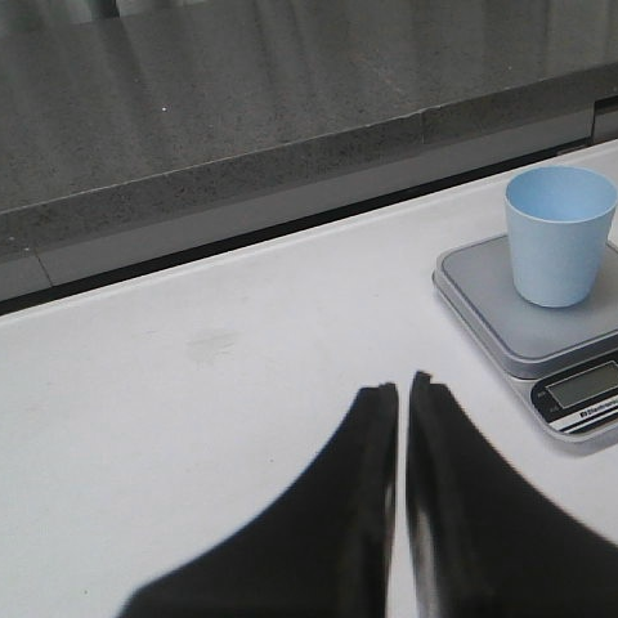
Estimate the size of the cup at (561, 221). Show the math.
Actual size ≈ 10.1 cm
Endpoints: (561, 166), (561, 307)
Size in the image = 307 - 166 = 141 px
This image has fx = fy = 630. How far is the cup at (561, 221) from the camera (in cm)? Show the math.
Depth = focal length * actual size / size in the image = 630 * 10.1 / 141 = 45.1 cm
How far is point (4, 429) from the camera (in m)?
0.461
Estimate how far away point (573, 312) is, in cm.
45.7
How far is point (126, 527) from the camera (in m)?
0.390
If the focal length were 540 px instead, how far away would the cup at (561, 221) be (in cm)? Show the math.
Depth = focal length * actual size / size in the image = 540 * 10.1 / 141 = 38.7 cm
